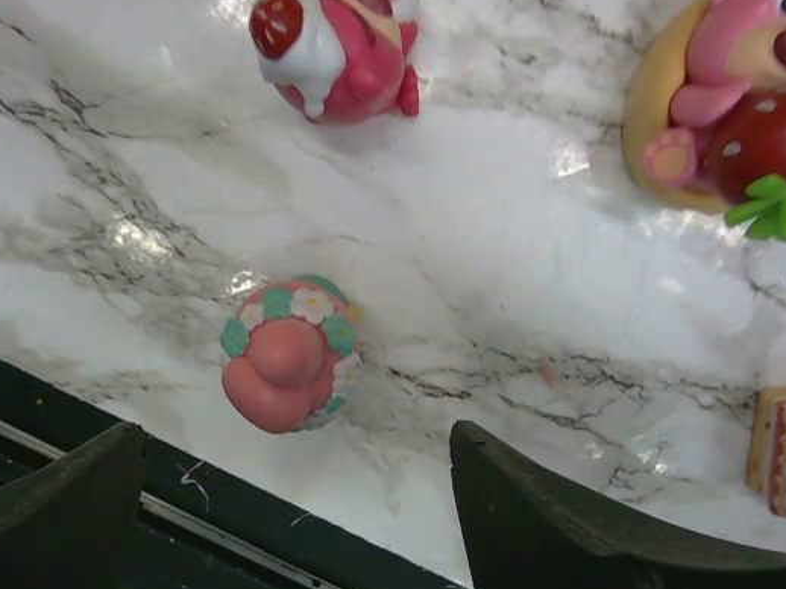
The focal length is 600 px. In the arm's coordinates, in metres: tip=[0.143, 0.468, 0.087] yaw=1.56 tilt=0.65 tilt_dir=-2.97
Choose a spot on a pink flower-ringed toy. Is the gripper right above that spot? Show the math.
Pink flower-ringed toy: at (287, 359)
Going straight down, the gripper lands at: (301, 426)
Offset right in the image ≈ -0.003 m
Offset up in the image ≈ 0.019 m
Image right, in the arm's axes = (cos(yaw), sin(yaw)) = (cos(1.56), sin(1.56)) = (0.011, 1.000)
Image up, in the arm's axes = (-sin(yaw), cos(yaw)) = (-1.000, 0.011)
Move = offset right · image right + offset up · image up = -0.003 · (0.011, 1.000) + 0.019 · (-1.000, 0.011) = (-0.019, -0.003) m
Target = tip + move = (0.143, 0.468) + (-0.019, -0.003) = (0.124, 0.465) m
Distance to move = √((-0.019)² + (-0.003)²) = 0.019 m
Lined up (within 0.02 m)? 0.019 < 0.02, so yes
